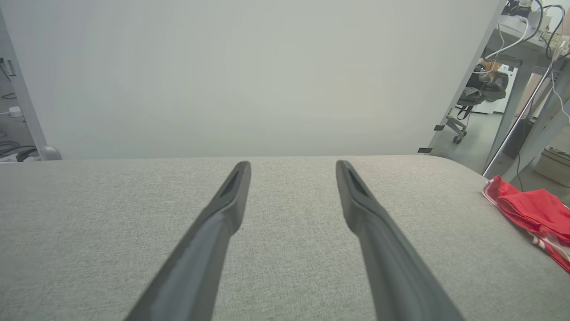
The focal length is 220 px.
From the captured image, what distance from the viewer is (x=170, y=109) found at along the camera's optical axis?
55.5 centimetres

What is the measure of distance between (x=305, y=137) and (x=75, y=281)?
23.03 inches

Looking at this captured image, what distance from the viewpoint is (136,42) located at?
0.466 m

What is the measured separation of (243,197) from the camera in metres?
0.091

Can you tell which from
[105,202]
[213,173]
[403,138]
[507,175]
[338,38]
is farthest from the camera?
[507,175]

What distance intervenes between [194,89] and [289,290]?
0.503 metres

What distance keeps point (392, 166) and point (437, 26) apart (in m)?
0.431

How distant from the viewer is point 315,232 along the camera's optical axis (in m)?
0.264

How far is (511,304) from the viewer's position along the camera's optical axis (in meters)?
0.221

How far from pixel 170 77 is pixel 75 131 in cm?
29.1

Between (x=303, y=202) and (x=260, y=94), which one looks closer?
(x=303, y=202)

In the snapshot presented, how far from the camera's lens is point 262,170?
1.229ft

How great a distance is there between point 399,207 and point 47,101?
784 mm

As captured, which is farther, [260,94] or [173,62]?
[260,94]

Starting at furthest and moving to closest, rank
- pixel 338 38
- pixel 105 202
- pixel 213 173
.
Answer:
pixel 338 38 > pixel 213 173 > pixel 105 202

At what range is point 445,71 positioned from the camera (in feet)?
2.172

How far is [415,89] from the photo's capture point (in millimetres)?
675

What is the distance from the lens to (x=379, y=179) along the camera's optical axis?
408mm

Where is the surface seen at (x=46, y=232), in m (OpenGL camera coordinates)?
(-0.247, -0.082, -0.211)

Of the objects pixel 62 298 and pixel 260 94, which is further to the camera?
pixel 260 94

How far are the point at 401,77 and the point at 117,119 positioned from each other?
794 millimetres

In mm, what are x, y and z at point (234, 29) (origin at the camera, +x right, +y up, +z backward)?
(-115, 283, -493)

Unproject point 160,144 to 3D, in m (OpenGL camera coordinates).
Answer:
(-0.343, 0.025, -0.598)
